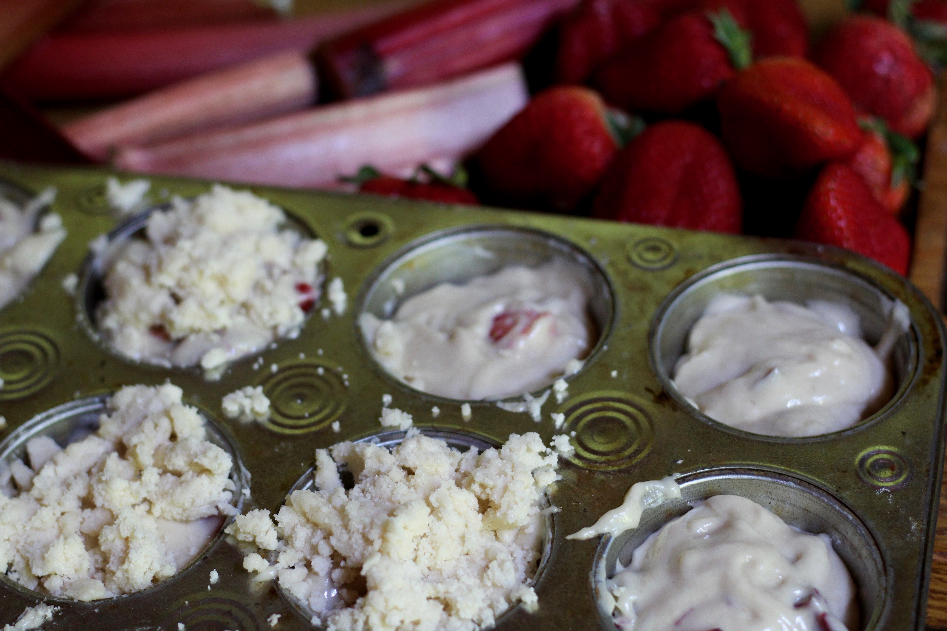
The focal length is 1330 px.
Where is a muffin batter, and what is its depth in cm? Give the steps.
Position in the image: (489, 333)
Edge pixels: (375, 356), (587, 312)
Size in pixels = √((587 − 375)² + (356 − 312)²) = 217 px
Real size ≈ 5.7 cm
Distance = focal length × real size / size in pixels = 1330 × 5.7 / 217 = 34.9 cm
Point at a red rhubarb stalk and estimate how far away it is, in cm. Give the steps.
Position in the image: (346, 134)
Edge pixels: (118, 166), (525, 103)
Size in pixels = √((525 − 118)² + (166 − 103)²) = 412 px
Real size ≈ 13.9 cm
Distance = focal length × real size / size in pixels = 1330 × 13.9 / 412 = 44.9 cm
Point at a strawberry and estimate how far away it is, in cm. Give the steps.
Position in the image: (674, 64)
Edge pixels: (602, 95), (746, 34)
Size in pixels = √((746 − 602)² + (95 − 34)²) = 156 px
Real size ≈ 4.9 cm
Distance = focal length × real size / size in pixels = 1330 × 4.9 / 156 = 41.8 cm
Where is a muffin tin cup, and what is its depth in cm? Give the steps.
Position in the image: (789, 290)
Edge pixels: (656, 314), (916, 331)
Size in pixels = √((916 − 656)² + (331 − 314)²) = 261 px
Real size ≈ 6.7 cm
Distance = focal length × real size / size in pixels = 1330 × 6.7 / 261 = 34.1 cm
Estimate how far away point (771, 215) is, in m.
0.396
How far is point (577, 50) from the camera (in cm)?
45.3
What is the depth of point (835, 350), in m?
0.327
